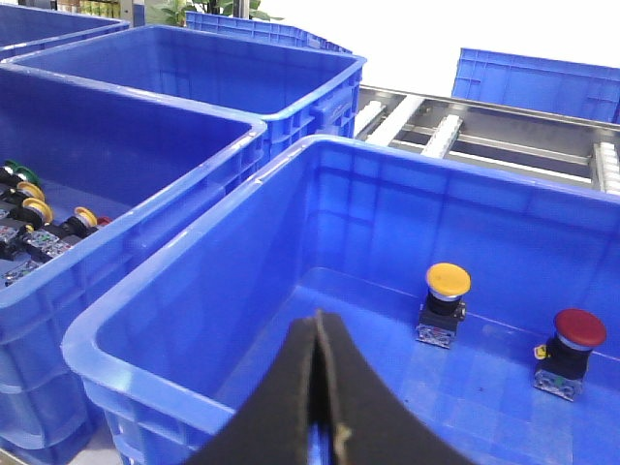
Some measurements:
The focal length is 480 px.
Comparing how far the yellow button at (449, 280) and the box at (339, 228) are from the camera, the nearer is the yellow button.
